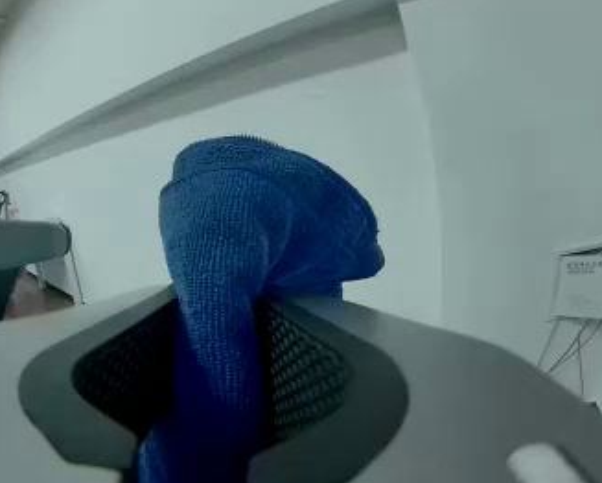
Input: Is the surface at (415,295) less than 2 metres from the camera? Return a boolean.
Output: True
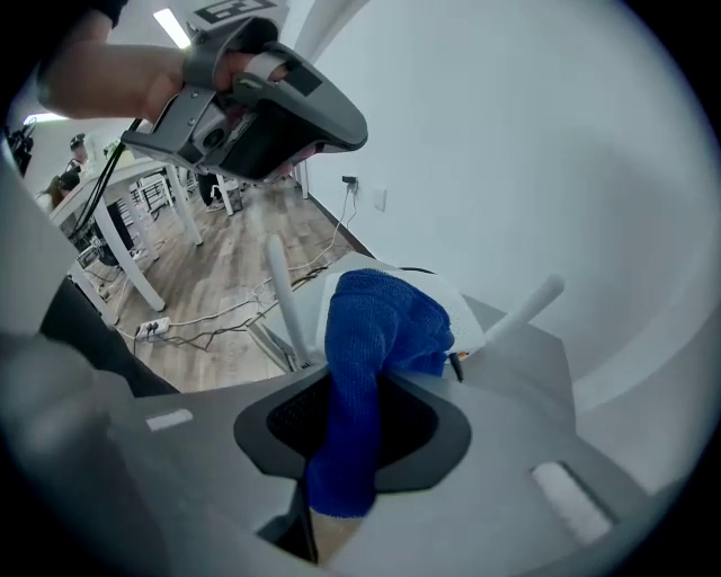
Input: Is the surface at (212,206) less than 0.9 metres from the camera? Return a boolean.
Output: False
